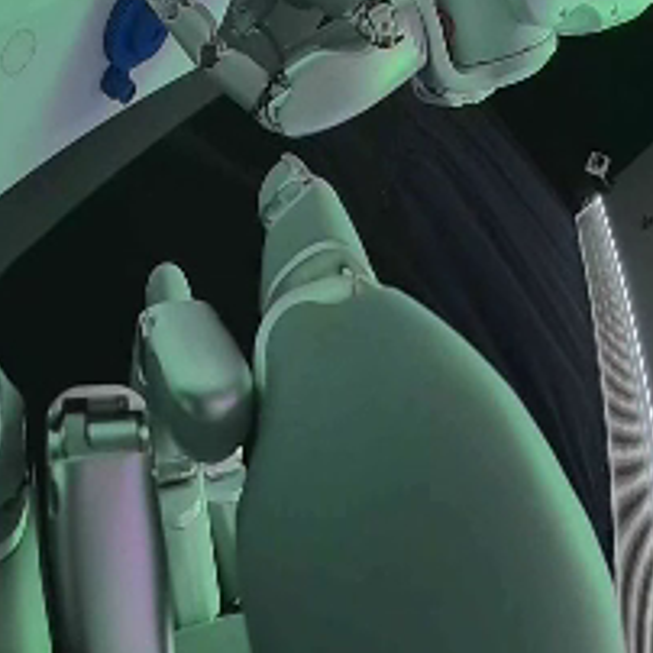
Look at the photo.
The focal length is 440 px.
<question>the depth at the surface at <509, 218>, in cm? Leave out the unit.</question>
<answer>196.5</answer>
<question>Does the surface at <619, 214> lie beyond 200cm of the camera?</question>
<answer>Yep.</answer>
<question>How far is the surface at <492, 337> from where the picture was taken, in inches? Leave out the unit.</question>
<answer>55.1</answer>
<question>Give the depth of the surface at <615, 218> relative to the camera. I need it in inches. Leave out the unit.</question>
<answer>111.7</answer>
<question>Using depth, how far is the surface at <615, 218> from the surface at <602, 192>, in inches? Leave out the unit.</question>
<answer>12.4</answer>
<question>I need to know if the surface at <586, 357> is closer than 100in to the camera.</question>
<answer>Yep.</answer>
